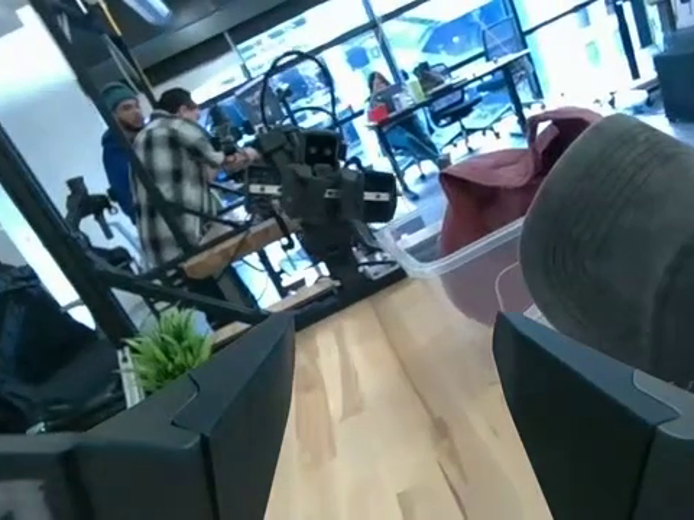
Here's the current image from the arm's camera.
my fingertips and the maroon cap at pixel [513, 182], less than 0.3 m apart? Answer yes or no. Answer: No
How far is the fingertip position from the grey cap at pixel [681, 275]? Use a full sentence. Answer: The gap from the gripper tips to the grey cap at pixel [681, 275] is around 0.175 m.
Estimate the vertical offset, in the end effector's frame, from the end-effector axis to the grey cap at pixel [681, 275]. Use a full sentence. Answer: The up/down move of the end effector in its own frame that lines it up with the grey cap at pixel [681, 275] is 0.026 m down.
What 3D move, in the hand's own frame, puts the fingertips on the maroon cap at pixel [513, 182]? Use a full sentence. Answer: In the end effector's own frame, reaching the maroon cap at pixel [513, 182] takes a move of 0.156 m to the right, 0.044 m down and 0.414 m forward.
